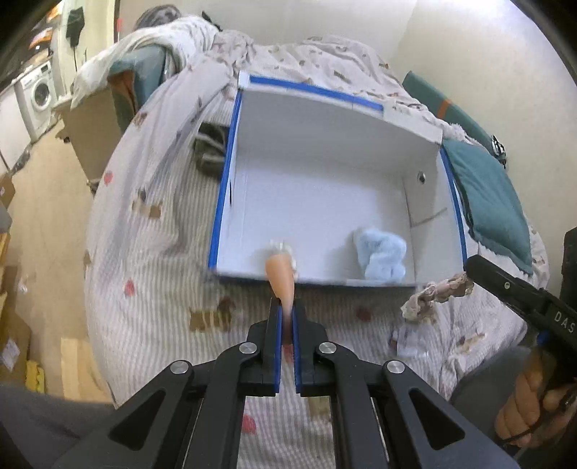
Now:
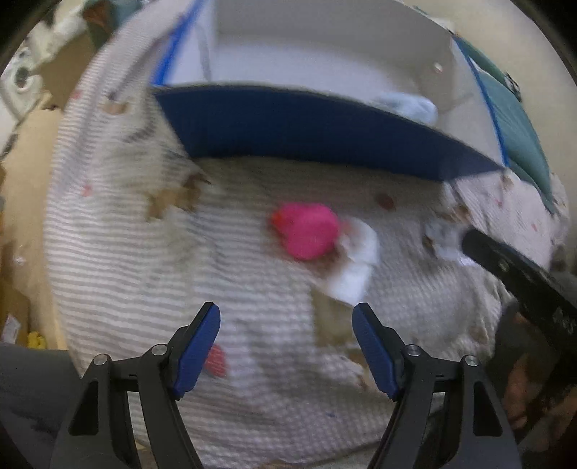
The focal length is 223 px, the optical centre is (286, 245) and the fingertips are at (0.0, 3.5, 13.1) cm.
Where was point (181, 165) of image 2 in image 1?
[213, 289]
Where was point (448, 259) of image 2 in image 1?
[407, 355]
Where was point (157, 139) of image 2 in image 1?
[190, 257]
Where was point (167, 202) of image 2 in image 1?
[206, 320]
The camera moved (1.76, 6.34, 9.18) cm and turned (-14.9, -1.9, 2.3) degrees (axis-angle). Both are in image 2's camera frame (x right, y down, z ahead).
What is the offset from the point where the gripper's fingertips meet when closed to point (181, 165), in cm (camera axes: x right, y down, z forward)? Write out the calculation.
Same point in image 1: (213, 289)
Lens distortion: too large to triangulate
Depth ≈ 18.4 cm
Right of the camera ≈ -9.9 cm
Down from the camera ≈ -7.5 cm
Offset = (right, down, depth) - fingertips = (-9.9, -7.5, 18.4) - (0.0, 3.5, 13.1) = (-9.9, -11.0, 5.3) cm
If I closed now, would that point be between the fingertips? no
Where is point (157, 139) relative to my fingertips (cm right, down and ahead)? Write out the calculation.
Same point in image 1: (190, 257)
Lens distortion: too large to triangulate
Depth ≈ 19.3 cm
Right of the camera ≈ -14.1 cm
Down from the camera ≈ -11.6 cm
Offset = (right, down, depth) - fingertips = (-14.1, -11.6, 19.3) - (0.0, 3.5, 13.1) = (-14.1, -15.1, 6.2) cm
If I closed now, would that point be between the fingertips? no
